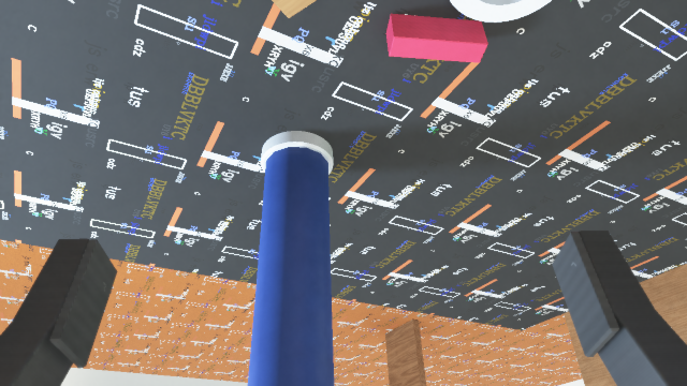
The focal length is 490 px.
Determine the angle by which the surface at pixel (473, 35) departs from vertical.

0 degrees

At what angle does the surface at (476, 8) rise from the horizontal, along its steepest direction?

0 degrees

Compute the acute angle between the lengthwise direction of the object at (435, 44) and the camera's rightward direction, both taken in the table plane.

7 degrees

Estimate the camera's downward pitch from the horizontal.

34 degrees

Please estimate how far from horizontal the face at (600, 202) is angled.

0 degrees

